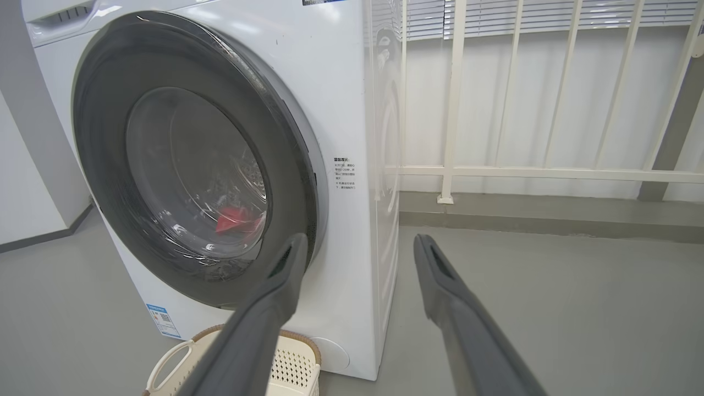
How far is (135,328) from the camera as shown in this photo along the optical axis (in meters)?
0.82

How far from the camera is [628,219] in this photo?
106.8 centimetres

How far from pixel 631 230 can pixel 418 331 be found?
41.08 inches

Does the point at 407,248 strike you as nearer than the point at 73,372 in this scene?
No

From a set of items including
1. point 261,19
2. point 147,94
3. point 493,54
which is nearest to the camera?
point 261,19

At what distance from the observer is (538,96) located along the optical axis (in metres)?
1.18

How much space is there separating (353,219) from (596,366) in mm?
690

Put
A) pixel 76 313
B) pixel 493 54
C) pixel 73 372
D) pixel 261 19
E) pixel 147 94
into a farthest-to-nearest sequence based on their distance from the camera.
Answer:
pixel 493 54
pixel 76 313
pixel 73 372
pixel 147 94
pixel 261 19

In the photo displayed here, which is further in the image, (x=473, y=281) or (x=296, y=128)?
(x=473, y=281)

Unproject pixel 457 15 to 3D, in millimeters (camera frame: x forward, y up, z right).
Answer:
(1041, 817, 423)

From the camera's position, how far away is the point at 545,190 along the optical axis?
1.34 meters

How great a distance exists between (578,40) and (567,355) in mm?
1214

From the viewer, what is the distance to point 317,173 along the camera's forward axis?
1.227 feet

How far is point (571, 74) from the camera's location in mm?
1101

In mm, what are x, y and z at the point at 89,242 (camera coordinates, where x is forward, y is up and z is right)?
(1380, -116, -1378)

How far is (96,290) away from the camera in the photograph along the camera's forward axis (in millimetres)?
1015

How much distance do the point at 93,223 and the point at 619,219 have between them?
9.006 feet

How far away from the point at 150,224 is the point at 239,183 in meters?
0.19

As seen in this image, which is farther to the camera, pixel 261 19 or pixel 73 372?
pixel 73 372

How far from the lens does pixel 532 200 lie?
1.31 metres

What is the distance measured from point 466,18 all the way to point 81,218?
2.31m

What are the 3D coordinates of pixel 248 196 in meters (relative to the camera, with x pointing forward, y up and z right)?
(0.579, 0.052, -0.220)

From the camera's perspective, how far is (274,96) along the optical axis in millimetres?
324
